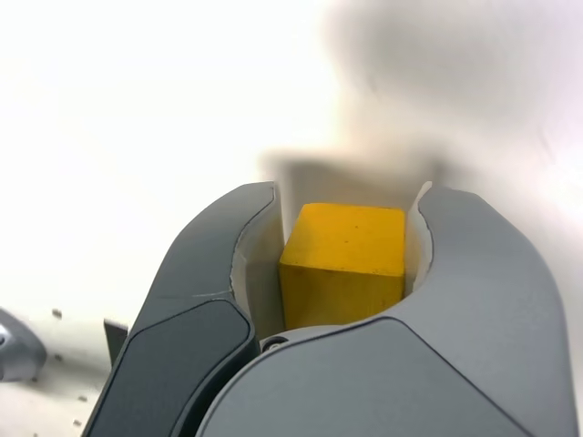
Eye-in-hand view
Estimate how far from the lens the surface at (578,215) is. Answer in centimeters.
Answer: 15.9
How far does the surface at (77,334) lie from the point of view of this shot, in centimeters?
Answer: 29.5
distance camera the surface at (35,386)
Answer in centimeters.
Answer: 36.6
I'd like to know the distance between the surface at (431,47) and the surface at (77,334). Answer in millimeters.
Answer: 325
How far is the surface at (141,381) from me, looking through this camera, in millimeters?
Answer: 63
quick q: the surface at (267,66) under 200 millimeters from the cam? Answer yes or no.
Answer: yes
